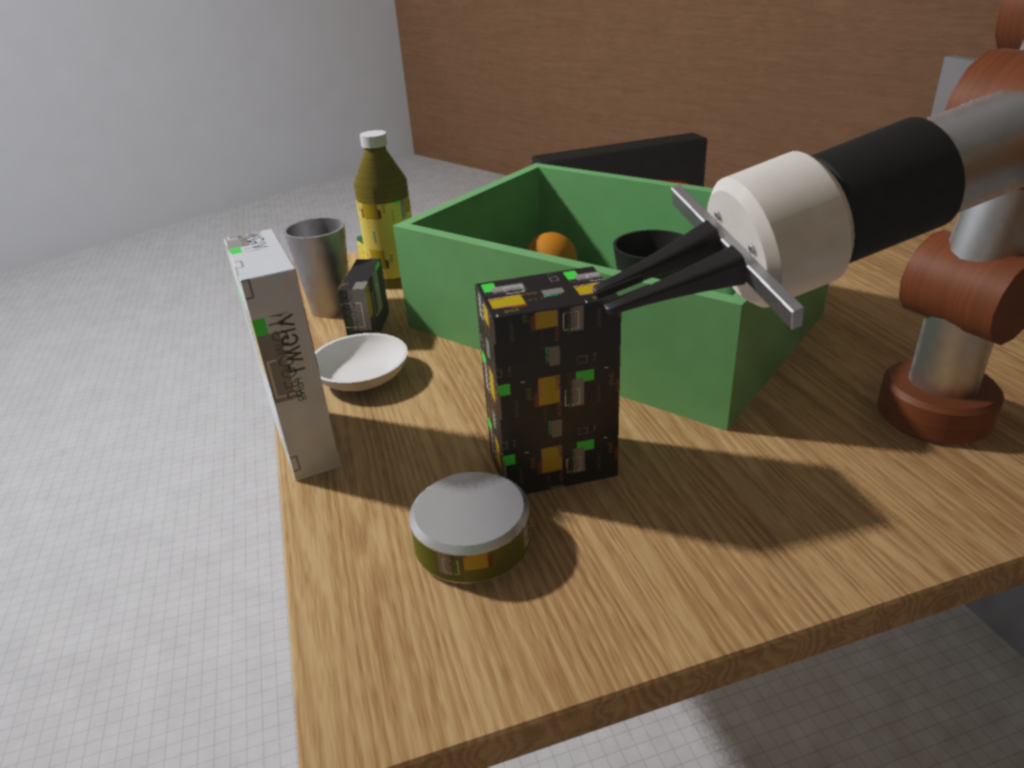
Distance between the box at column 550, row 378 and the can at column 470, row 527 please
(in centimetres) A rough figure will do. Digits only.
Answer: 12
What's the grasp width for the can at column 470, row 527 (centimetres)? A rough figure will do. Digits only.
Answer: 8
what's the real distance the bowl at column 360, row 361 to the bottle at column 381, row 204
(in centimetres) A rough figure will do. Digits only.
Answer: 22
